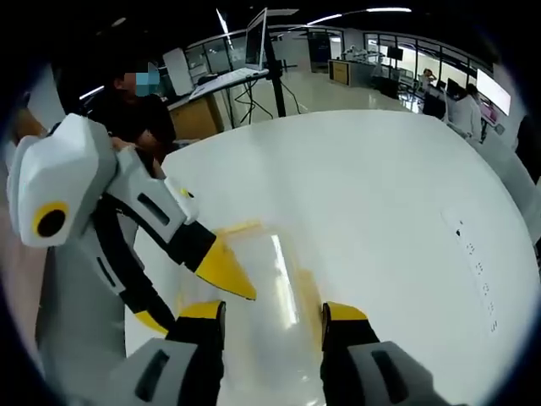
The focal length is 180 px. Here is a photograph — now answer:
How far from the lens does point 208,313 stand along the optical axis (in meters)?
0.08

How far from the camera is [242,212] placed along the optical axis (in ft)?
0.89

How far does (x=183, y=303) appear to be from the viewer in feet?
0.64

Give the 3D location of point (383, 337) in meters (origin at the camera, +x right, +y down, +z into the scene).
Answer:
(0.124, 0.133, 0.136)

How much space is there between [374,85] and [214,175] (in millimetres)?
4583

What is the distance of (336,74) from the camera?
3080mm

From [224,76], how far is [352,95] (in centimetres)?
304.2

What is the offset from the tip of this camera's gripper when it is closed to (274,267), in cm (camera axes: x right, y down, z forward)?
(-0.9, 0.6, 8.4)

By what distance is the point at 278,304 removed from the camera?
7.20 inches

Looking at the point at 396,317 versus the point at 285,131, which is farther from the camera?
the point at 285,131

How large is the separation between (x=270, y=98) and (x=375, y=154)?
2.92 m

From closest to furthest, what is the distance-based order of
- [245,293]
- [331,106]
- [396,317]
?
[245,293]
[396,317]
[331,106]

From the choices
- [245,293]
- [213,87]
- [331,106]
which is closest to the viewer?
[245,293]

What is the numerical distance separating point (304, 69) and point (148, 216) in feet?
19.29

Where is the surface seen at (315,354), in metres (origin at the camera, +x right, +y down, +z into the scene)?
(0.046, 0.144, 0.142)

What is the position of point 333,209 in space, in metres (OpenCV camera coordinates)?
(0.090, -0.011, 0.250)

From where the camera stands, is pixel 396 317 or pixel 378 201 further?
pixel 378 201

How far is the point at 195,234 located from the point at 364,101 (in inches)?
128.23

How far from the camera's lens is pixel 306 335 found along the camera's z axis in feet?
0.52

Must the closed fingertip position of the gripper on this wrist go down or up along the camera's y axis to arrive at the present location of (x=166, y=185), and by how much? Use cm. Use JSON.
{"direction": "up", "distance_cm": 7.3}

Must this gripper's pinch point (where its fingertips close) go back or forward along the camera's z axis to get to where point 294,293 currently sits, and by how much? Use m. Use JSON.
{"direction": "forward", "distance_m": 0.061}

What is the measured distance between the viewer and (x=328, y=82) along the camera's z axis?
317.4 cm

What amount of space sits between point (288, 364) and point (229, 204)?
0.25 metres

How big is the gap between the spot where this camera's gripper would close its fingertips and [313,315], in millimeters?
74

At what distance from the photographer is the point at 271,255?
222 millimetres

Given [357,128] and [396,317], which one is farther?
[357,128]

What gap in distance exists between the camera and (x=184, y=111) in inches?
54.52
